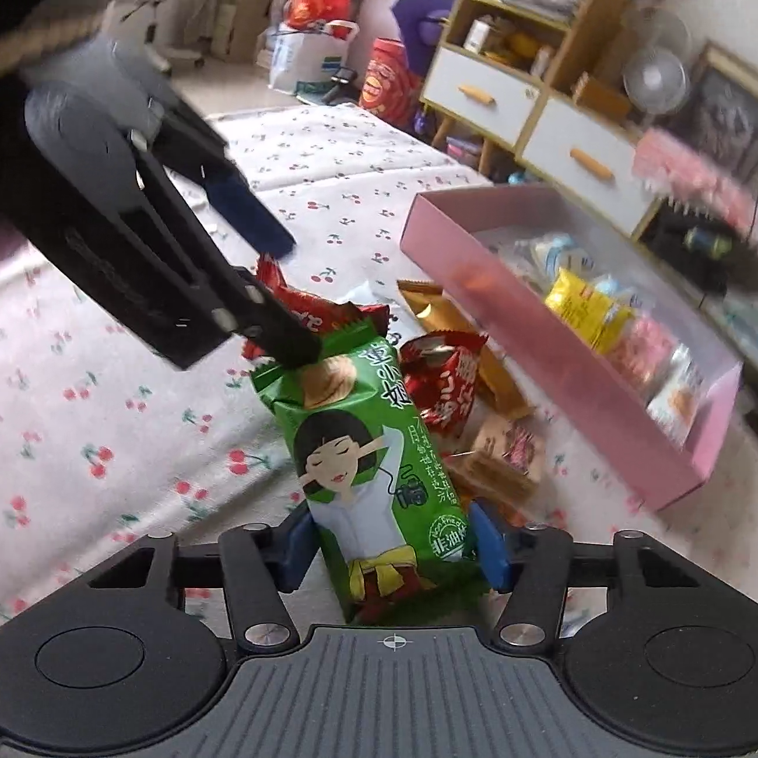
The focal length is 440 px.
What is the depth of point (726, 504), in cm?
25.0
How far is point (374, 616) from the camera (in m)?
0.113
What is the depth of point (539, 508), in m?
0.203
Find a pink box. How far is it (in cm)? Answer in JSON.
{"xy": [448, 227], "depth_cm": 25.3}
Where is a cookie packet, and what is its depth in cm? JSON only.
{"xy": [396, 548], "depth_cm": 11.4}
